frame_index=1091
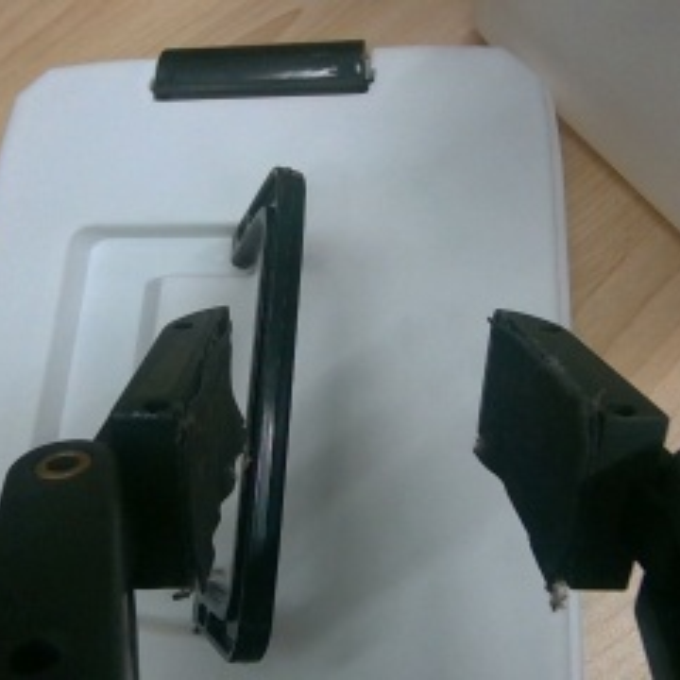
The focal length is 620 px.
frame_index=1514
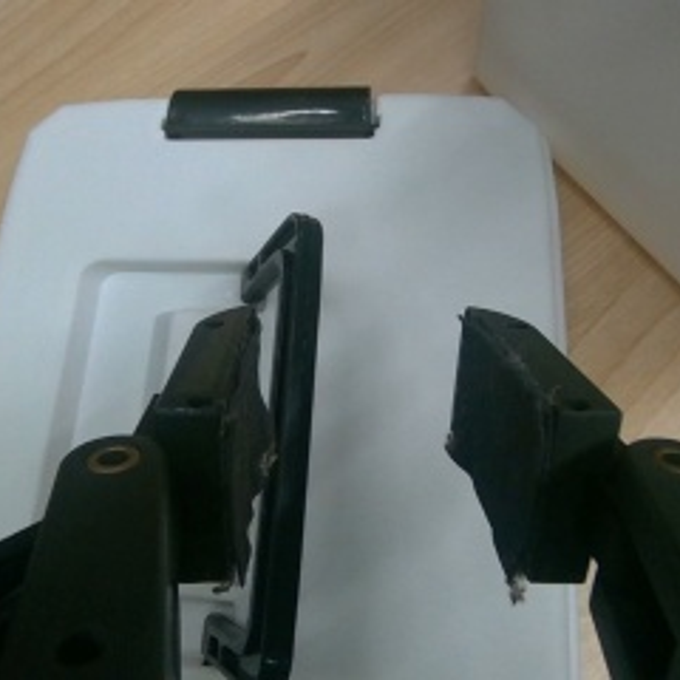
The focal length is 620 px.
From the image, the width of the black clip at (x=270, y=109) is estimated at 16 millimetres.
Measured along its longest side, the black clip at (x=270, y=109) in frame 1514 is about 67 millimetres.
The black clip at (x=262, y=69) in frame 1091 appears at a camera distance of 190 millimetres.
